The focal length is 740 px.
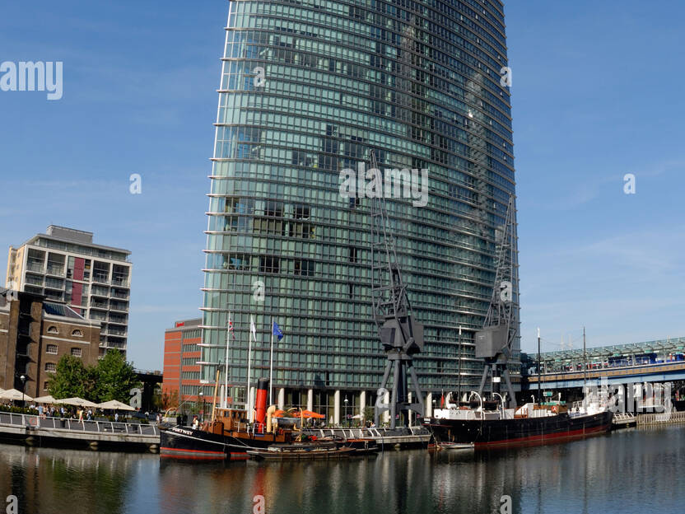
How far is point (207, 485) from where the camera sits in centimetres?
6547

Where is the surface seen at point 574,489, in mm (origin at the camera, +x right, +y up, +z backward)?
(21423, -21366, -68034)

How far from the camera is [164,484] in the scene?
64.9 meters

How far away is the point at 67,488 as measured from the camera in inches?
2339

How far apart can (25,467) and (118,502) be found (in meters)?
18.9

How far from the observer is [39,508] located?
50197mm

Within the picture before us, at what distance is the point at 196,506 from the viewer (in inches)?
2152

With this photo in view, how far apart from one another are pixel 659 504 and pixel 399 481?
80.0ft

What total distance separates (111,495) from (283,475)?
2044 cm

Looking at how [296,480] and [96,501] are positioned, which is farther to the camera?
[296,480]

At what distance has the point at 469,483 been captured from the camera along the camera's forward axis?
236ft

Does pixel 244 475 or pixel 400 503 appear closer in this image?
pixel 400 503

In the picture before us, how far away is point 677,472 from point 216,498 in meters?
48.1

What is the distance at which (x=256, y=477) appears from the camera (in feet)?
236

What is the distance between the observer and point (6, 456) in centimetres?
7580

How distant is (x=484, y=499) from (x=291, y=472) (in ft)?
73.6

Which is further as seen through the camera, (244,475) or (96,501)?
(244,475)

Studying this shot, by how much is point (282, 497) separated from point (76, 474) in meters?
19.8

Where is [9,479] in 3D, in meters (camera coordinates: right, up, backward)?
(-26.21, -17.49, -60.84)

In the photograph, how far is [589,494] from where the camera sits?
65.3m

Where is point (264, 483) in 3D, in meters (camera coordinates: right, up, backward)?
(-6.92, -20.28, -68.15)
